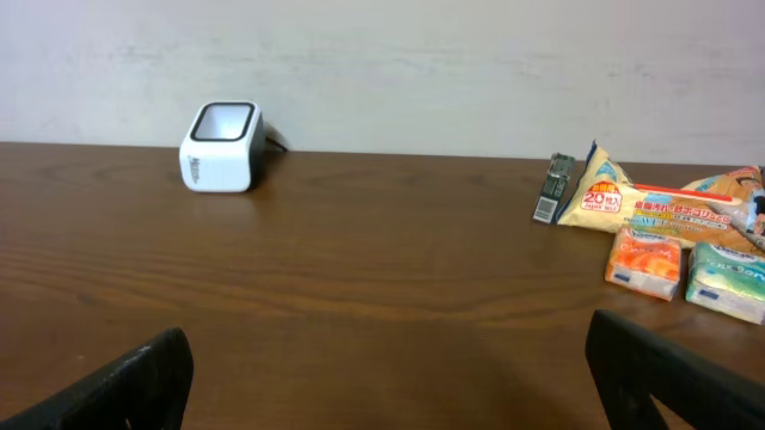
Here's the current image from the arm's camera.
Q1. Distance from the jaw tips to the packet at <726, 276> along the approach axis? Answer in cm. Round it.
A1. 21

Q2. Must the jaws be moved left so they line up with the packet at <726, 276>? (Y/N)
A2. N

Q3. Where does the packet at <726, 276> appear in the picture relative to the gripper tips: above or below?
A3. above

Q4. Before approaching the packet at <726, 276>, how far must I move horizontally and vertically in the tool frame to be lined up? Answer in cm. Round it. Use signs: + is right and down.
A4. [29, 11]

